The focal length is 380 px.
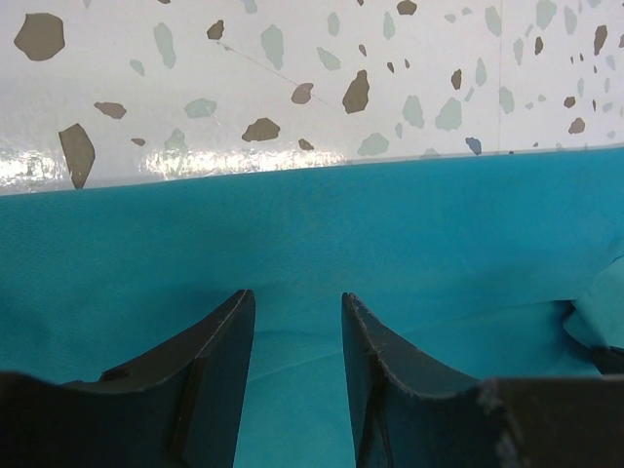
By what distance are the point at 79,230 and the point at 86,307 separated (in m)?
0.03

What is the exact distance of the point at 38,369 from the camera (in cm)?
14.7

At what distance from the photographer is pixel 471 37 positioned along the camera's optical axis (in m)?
0.23

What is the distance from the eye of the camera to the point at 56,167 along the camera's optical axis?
0.15m

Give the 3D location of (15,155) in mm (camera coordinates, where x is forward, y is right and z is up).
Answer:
(142, -115, 31)

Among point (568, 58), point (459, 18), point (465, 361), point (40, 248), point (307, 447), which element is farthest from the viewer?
point (568, 58)

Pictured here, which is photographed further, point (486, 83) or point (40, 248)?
point (486, 83)

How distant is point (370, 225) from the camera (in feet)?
0.70

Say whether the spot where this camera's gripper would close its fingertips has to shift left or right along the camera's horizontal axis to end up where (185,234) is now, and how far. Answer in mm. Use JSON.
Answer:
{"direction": "left", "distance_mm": 50}

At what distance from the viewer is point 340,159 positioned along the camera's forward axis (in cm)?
20.3

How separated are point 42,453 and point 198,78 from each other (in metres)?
0.16

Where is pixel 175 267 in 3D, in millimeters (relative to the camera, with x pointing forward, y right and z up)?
(166, -63, -13)

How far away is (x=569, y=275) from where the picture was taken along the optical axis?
28.5 centimetres

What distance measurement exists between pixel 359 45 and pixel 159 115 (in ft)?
0.36

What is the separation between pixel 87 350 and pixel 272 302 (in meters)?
0.08

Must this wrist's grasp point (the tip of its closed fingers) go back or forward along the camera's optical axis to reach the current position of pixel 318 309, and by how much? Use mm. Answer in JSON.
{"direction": "forward", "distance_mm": 54}

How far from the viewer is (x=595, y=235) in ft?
0.97

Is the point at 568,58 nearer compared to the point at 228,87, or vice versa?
the point at 228,87

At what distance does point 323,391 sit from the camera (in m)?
0.21

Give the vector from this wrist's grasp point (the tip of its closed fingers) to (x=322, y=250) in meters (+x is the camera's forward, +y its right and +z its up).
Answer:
(0.054, 0.010, 0.018)

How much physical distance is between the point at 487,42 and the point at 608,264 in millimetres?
203

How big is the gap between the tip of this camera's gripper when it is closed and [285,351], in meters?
0.06

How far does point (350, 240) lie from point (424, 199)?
54 mm

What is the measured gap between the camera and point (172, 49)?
0.532 ft

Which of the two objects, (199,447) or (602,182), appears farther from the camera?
(602,182)

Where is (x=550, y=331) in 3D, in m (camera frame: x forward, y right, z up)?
(0.295, 0.182, -0.074)

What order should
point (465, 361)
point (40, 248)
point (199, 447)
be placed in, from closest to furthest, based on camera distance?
1. point (199, 447)
2. point (40, 248)
3. point (465, 361)
